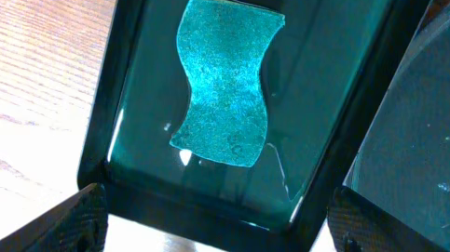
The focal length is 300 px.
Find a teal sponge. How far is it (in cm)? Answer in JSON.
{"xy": [229, 29], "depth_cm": 20.7}
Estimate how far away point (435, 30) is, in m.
0.218
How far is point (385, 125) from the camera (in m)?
0.235
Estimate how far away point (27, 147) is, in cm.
27.1
